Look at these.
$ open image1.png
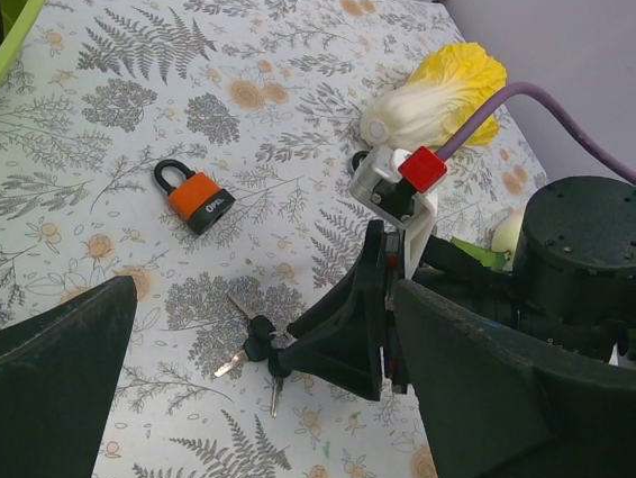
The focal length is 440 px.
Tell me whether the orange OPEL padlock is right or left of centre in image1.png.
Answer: Left
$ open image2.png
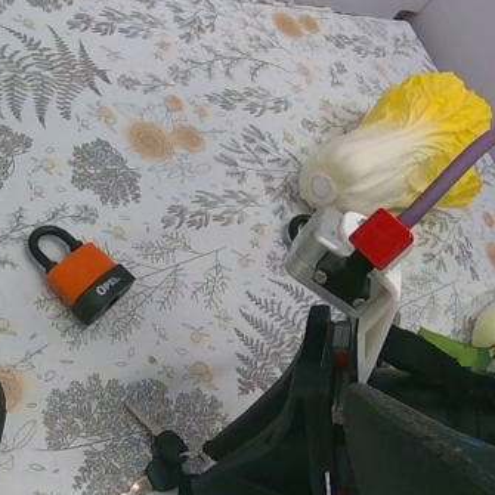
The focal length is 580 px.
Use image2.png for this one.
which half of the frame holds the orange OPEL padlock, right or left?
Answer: Left
